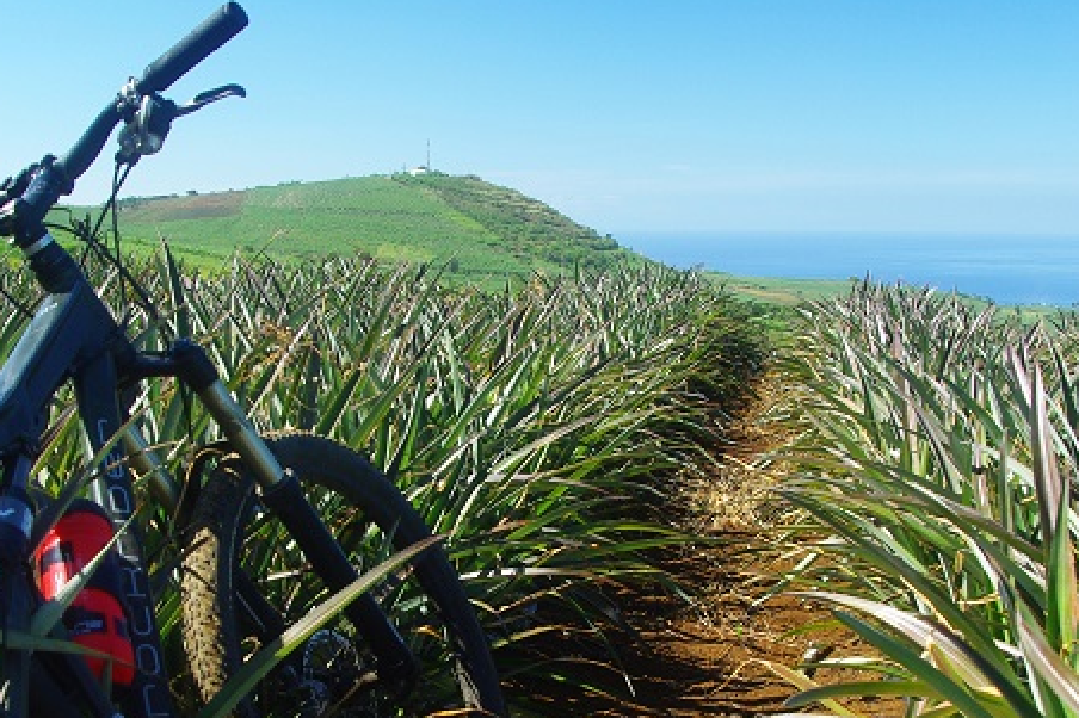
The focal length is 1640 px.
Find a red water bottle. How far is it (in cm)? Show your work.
Pixel: (96, 595)
Edge pixels: (65, 511), (118, 685)
Span in pixels = √((118 - 65)² + (685 - 511)²) = 182 px
True span ≈ 14.9 cm
Depth = focal length · true span / span in pixels = 1640 · 14.9 / 182 = 134.3 cm
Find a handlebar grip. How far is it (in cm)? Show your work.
Pixel: (194, 48)
Edge pixels: (142, 89), (244, 8)
Span in pixels = √((244 - 142)² + (89 - 8)²) = 130 px
True span ≈ 11.5 cm
Depth = focal length · true span / span in pixels = 1640 · 11.5 / 130 = 145.1 cm
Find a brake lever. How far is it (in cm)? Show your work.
Pixel: (161, 120)
Edge pixels: (115, 153), (244, 87)
Span in pixels = √((244 - 115)² + (153 - 87)²) = 145 px
True span ≈ 13.0 cm
Depth = focal length · true span / span in pixels = 1640 · 13.0 / 145 = 147.0 cm
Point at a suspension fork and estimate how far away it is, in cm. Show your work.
Pixel: (294, 511)
Edge pixels: (177, 342), (411, 681)
Span in pixels = √((411 - 177)² + (681 - 342)²) = 412 px
True span ≈ 41.0 cm
Depth = focal length · true span / span in pixels = 1640 · 41.0 / 412 = 163.2 cm
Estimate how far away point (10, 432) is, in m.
1.28
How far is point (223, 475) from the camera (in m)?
1.59
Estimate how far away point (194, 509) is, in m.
1.59
